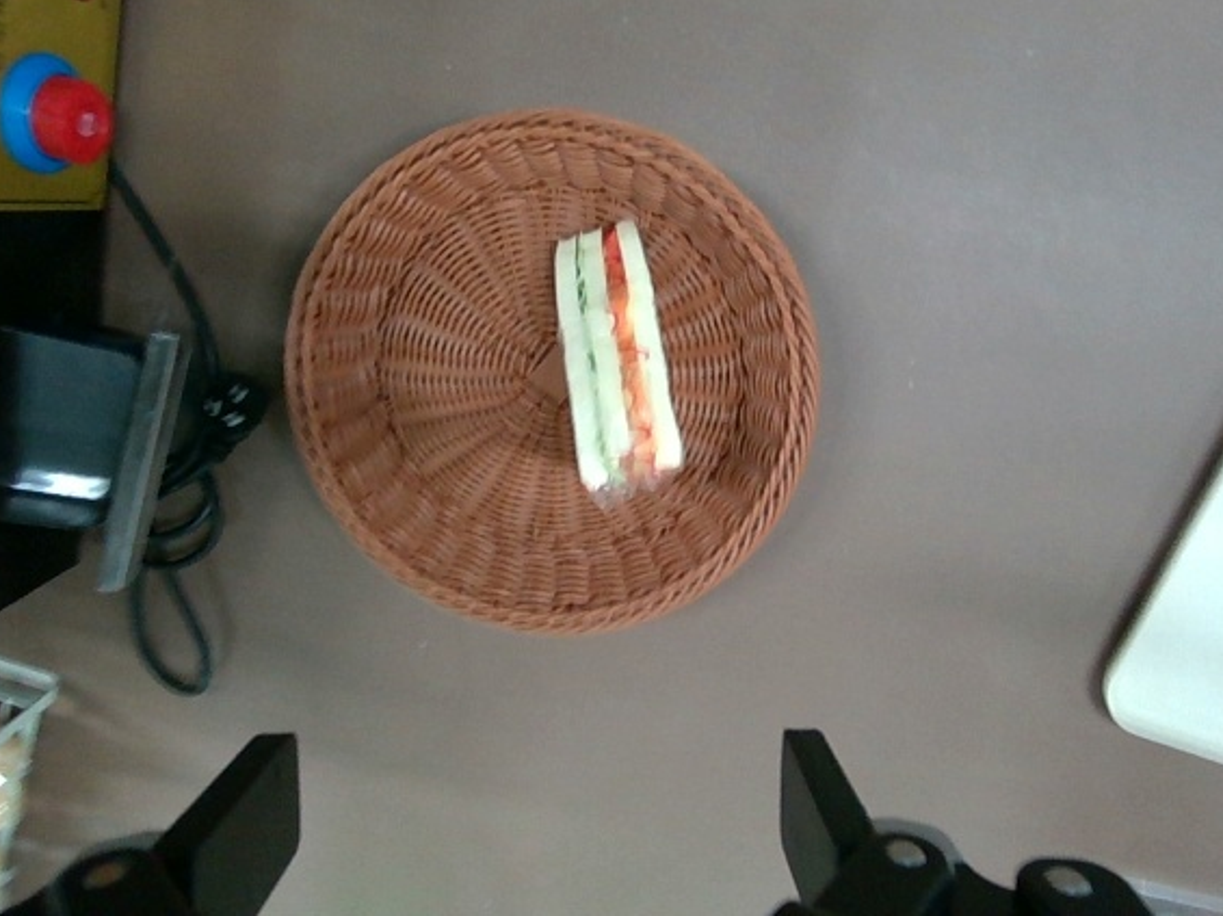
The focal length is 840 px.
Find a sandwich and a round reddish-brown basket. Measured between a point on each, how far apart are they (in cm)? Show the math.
Sandwich: pixel (620, 364), depth ≈ 41.3 cm
Round reddish-brown basket: pixel (438, 399), depth ≈ 50.3 cm
Difference in the image plane ≈ 11.4 cm
Depth difference = 50.3 - 41.3 = 9.0 cm
Total distance = sqrt(difference in the image plane^2 + depth difference^2) = sqrt(11.4^2 + 9.0^2) = 14.5 cm
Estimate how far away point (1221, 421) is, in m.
0.516
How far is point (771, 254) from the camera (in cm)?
43.9
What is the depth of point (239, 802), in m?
0.119
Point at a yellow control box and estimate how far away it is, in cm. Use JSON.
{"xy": [46, 40], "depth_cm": 40.8}
